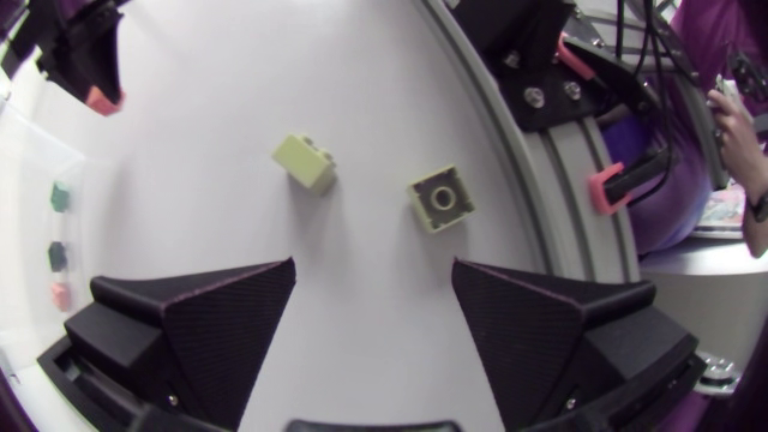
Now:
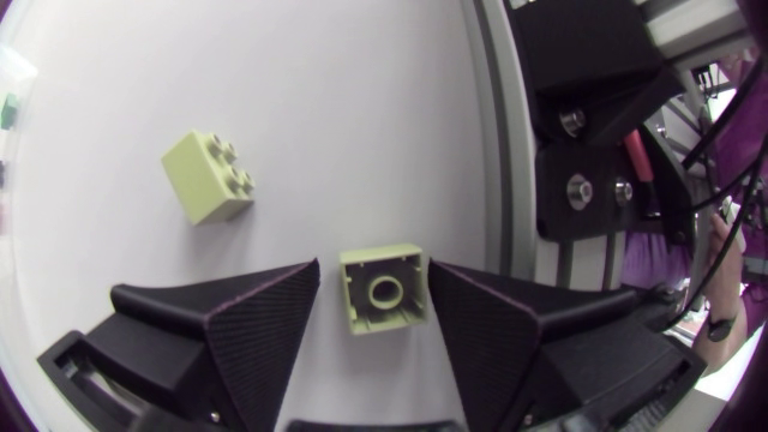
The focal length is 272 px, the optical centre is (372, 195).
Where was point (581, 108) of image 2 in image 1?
[514, 49]
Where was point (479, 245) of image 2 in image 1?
[493, 163]
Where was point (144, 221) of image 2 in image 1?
[251, 221]
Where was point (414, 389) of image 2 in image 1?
hidden
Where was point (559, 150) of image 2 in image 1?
[510, 78]
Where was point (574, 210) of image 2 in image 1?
[535, 108]
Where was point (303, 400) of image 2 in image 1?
[408, 325]
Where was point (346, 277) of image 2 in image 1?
[415, 194]
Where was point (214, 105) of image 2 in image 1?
[287, 127]
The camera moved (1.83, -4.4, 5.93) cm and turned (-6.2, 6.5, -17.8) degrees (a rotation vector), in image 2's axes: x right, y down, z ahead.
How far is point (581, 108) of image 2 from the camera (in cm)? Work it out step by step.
Match in image 1: (514, 49)
Lens distortion: too large to triangulate
Estimated depth ≈ 8.1 cm
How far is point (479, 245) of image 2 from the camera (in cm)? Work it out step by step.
Match in image 1: (493, 163)
Lens distortion: too large to triangulate
Estimated depth ≈ 13.0 cm
